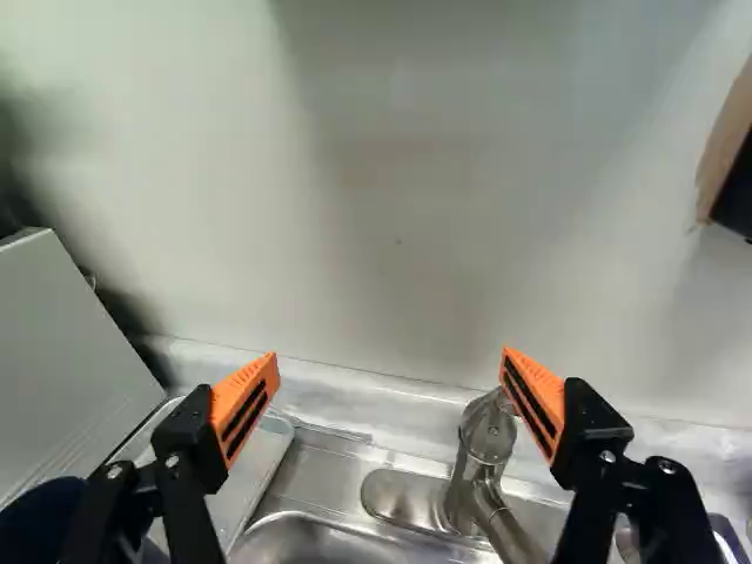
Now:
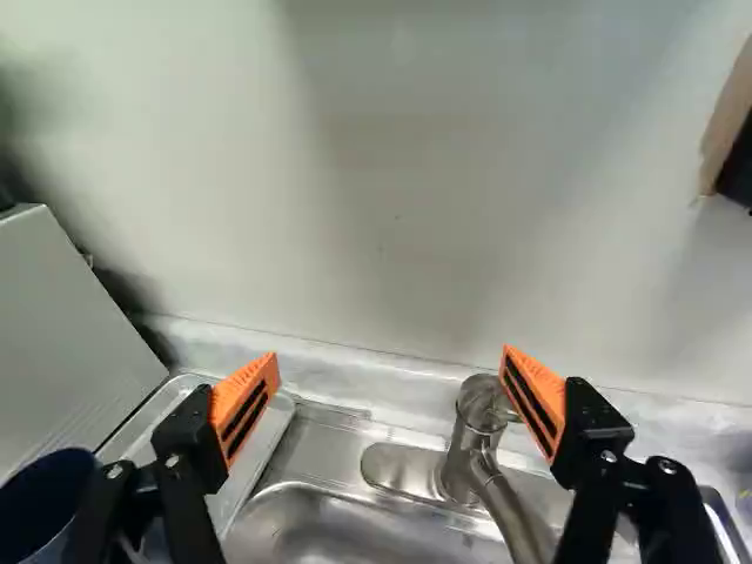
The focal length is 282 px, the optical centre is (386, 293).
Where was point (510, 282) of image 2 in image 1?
[511, 306]
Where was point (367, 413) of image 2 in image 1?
[368, 437]
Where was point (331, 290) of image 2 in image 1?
[333, 313]
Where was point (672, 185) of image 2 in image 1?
[669, 214]
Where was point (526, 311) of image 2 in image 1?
[528, 335]
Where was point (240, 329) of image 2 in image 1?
[240, 350]
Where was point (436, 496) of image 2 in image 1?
[439, 527]
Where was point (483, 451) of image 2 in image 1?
[487, 482]
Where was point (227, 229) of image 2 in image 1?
[230, 252]
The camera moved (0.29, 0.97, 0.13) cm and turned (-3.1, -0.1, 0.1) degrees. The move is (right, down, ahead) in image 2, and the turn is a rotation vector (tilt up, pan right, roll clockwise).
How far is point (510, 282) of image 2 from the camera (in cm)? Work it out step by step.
In image 1: (511, 306)
Lens distortion: small
Corrected for the turn = (511, 306) rotated by (3.1, 0.1, -0.1) degrees = (511, 291)
Shift in y = 291 − 282 = 9 px, too small to triangulate
Estimated depth ≈ 29.7 cm
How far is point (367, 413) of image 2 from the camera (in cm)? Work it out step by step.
In image 1: (368, 437)
Lens distortion: small
Corrected for the turn = (368, 437) rotated by (3.1, 0.1, -0.1) degrees = (369, 418)
Shift in y = 418 − 413 = 5 px, too small to triangulate
Estimated depth ≈ 43.6 cm
